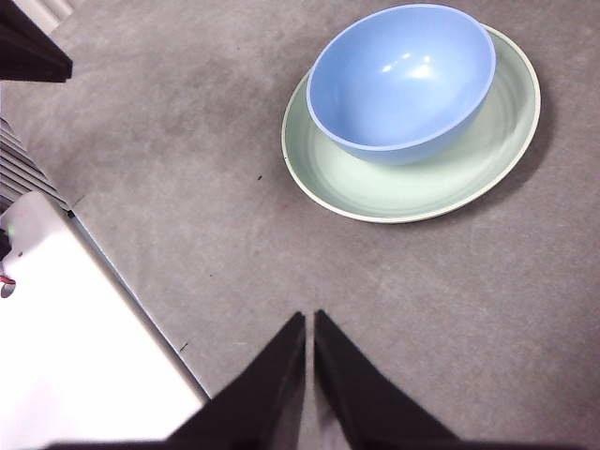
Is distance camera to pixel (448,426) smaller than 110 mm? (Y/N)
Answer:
N
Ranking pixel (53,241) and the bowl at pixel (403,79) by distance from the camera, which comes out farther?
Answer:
pixel (53,241)
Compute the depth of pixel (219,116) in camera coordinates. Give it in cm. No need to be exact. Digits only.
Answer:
44
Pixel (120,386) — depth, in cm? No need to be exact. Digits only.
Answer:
34
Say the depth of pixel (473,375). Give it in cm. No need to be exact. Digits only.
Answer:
26
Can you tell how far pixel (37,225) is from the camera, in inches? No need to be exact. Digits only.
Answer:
18
